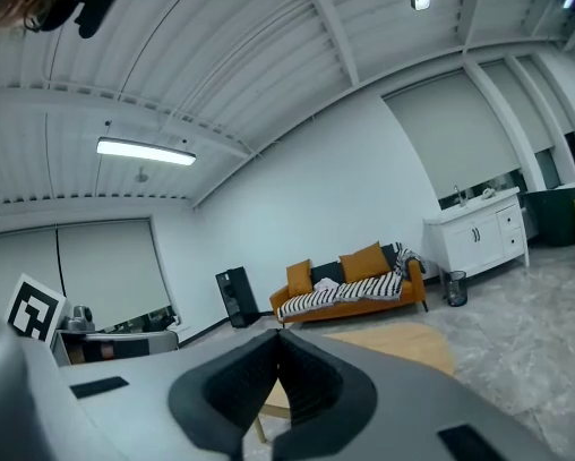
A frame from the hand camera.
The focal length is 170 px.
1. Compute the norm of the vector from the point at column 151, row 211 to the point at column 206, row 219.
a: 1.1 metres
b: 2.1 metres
a: 1.1 metres
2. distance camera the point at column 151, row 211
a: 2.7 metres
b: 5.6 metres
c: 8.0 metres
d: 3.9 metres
a: 2.7 metres
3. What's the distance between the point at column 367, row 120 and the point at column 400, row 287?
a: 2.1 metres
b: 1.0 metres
a: 2.1 metres
